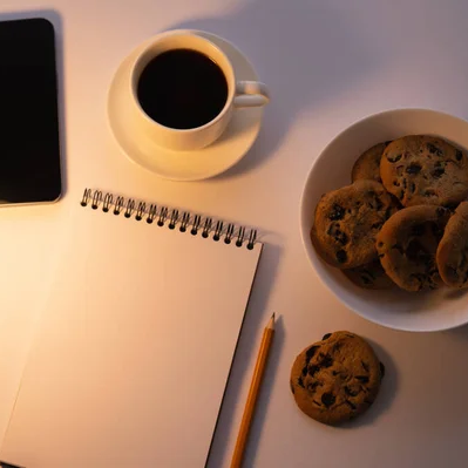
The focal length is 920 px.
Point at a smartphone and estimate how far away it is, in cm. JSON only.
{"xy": [12, 112], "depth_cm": 74.2}
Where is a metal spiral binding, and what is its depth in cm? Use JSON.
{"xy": [171, 217], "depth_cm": 72.9}
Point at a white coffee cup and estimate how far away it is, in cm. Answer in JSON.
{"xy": [216, 123], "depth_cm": 67.1}
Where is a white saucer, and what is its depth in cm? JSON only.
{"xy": [183, 158], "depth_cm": 72.4}
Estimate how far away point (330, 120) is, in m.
0.734
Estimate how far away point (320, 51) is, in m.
0.740
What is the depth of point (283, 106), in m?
0.735
